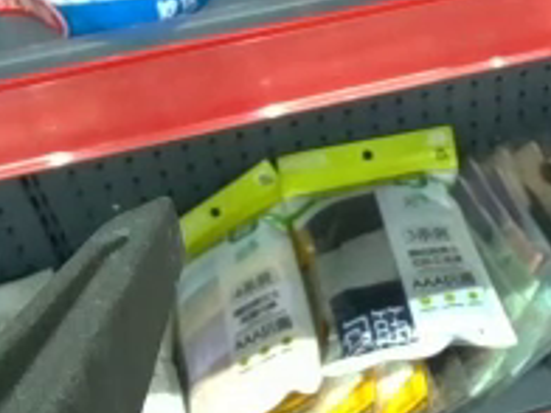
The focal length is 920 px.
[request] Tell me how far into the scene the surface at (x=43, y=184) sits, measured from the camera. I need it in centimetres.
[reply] 80.4 cm
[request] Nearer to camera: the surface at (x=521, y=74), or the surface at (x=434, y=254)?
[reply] The surface at (x=434, y=254)
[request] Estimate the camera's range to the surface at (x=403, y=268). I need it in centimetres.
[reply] 68.3 cm
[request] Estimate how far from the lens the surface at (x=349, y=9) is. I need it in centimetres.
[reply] 40.9 cm
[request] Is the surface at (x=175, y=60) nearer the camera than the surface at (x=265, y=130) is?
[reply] Yes
